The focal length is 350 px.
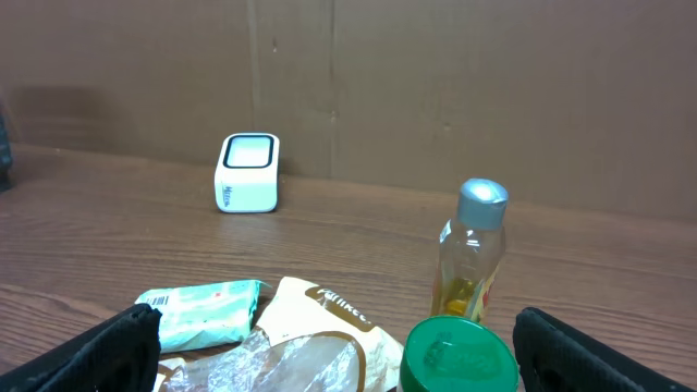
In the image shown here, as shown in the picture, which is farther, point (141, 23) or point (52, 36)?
point (52, 36)

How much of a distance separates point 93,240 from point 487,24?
0.603m

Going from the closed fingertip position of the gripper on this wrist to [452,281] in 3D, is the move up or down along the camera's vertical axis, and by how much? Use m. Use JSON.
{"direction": "down", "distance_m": 0.026}

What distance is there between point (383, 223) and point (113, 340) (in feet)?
1.467

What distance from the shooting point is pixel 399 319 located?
342 mm

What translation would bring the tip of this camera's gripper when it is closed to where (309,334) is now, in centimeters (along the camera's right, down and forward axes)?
(-2.6, 7.1, 17.1)

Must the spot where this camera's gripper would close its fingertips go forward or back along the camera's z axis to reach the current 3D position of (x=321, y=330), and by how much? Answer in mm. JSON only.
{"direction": "forward", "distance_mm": 173}

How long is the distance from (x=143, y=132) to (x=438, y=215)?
1.981 ft

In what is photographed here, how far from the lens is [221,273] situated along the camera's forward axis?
396mm

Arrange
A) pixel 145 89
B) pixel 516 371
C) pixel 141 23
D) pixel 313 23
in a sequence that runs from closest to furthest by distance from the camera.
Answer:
pixel 516 371 < pixel 313 23 < pixel 141 23 < pixel 145 89

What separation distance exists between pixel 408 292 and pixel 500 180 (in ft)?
0.974

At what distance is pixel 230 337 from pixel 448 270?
18.6cm

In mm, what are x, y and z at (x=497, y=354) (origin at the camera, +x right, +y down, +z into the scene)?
(90, 95, 208)

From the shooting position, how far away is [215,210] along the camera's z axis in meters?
0.532

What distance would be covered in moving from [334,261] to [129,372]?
35.0 cm

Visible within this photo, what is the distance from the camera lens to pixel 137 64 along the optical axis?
0.658 m

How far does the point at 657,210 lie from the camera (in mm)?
532

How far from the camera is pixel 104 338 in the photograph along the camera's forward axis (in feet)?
0.236

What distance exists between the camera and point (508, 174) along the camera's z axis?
567 mm

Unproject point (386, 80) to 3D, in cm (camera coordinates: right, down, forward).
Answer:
(6.4, -18.0, 55.6)

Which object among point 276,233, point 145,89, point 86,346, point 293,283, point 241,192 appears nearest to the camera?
point 86,346

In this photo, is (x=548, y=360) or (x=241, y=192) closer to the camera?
(x=548, y=360)

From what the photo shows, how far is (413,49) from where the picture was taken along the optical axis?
0.528 m

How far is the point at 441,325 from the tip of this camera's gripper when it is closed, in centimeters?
15.5

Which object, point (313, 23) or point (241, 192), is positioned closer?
point (241, 192)

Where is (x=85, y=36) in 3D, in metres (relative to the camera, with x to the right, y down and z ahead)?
(-0.492, -0.299, 0.662)

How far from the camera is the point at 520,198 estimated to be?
1.894ft
